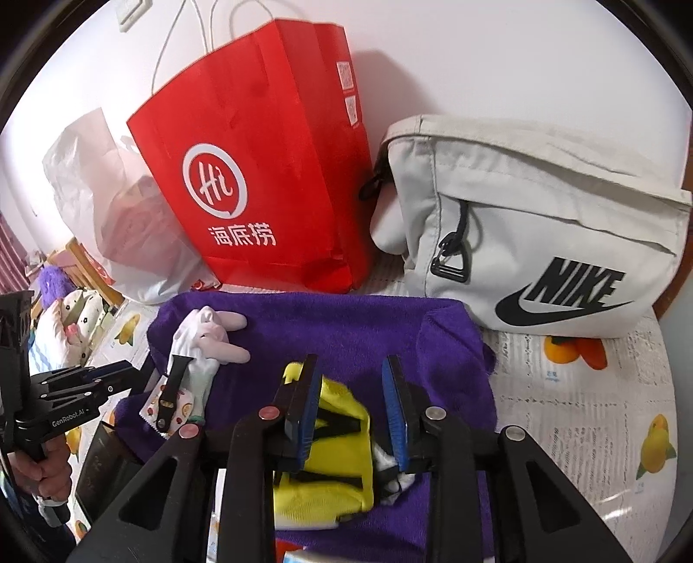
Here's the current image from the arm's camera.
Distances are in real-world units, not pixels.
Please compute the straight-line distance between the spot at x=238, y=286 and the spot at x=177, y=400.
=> Close to 177 millimetres.
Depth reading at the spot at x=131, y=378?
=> 174 millimetres, roughly.
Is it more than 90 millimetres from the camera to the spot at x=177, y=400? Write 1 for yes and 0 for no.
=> 1
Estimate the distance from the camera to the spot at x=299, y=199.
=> It's about 205 millimetres away.
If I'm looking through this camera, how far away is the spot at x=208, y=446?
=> That's 64 millimetres.
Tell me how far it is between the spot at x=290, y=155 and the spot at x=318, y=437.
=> Just about 196 millimetres.
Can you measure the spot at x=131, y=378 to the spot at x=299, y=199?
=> Roughly 225 millimetres.
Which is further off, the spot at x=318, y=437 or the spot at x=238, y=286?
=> It would be the spot at x=238, y=286.
